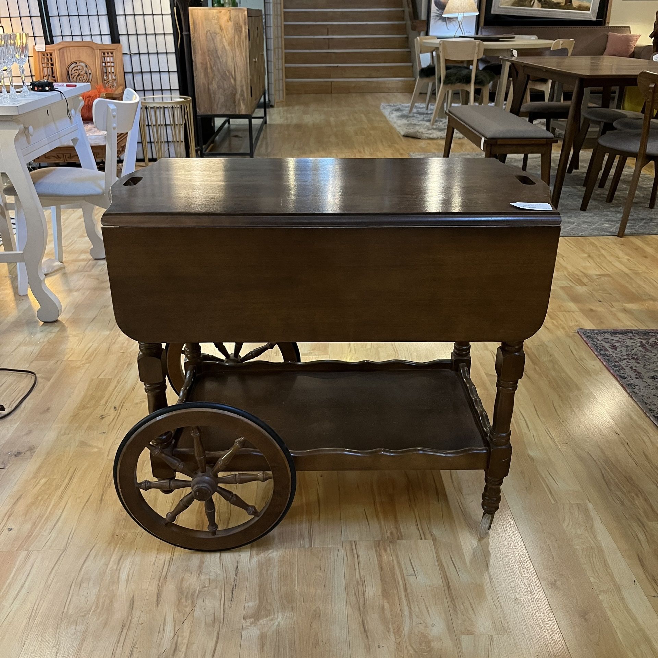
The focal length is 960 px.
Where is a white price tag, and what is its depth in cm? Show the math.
Pixel: (532, 206)
Endpoints: (511, 204), (552, 207)
Span in pixels = √((552 − 511)² + (207 − 204)²) = 41 px
True span ≈ 8.5 cm
Distance from the camera = focal length × true span ÷ span in pixels = 960 × 8.5 ÷ 41 = 199.0 cm
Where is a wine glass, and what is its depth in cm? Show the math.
Pixel: (22, 58)
Endpoints: (21, 32), (25, 95)
Span in pixels = √((25 − 21)² + (95 − 32)²) = 63 px
True span ≈ 21.1 cm
Distance from the camera = focal length × true span ÷ span in pixels = 960 × 21.1 ÷ 63 = 321.5 cm
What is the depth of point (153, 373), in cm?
214.7
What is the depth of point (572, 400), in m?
2.71
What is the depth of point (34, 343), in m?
3.00
